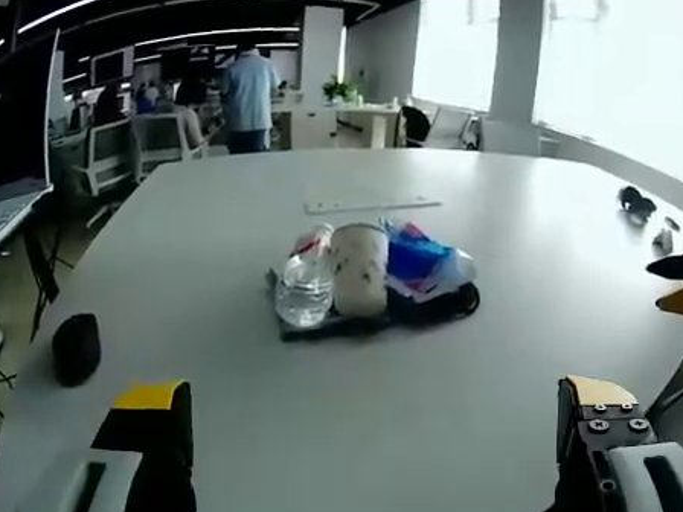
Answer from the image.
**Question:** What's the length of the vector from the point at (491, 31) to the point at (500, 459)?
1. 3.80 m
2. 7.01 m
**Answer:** 1

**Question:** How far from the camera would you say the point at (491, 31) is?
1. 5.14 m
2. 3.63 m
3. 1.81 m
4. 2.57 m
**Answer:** 4

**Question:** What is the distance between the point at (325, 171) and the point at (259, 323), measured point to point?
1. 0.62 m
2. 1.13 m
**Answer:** 1

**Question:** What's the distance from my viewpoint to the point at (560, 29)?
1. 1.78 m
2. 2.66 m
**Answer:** 1

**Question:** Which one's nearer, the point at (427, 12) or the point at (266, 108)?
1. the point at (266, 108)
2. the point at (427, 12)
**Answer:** 1

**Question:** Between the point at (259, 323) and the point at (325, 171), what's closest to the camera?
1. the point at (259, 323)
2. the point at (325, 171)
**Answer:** 1

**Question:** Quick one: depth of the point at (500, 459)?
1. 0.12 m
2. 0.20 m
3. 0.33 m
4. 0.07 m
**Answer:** 2

